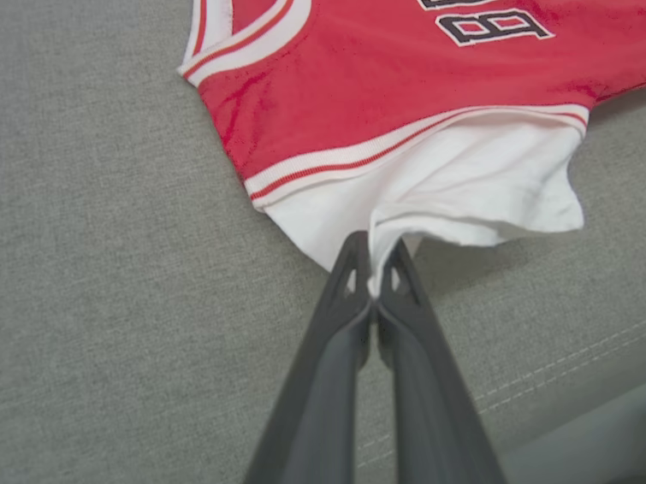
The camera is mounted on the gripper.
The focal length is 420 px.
What is the depth value of the spot at [574, 300]?
Answer:
Somewhere near 19.3 cm.
Say the depth of the spot at [54, 293].
Answer:
Approximately 18.1 cm.
Give me the range from the camera to the spot at [206, 59].
Answer:
Around 21.8 cm.
how far away is the spot at [523, 246] from the camera in this shot
Answer:
Estimated at 19.8 cm.
The spot at [291, 227] — depth?
Answer:
18.7 cm or so.
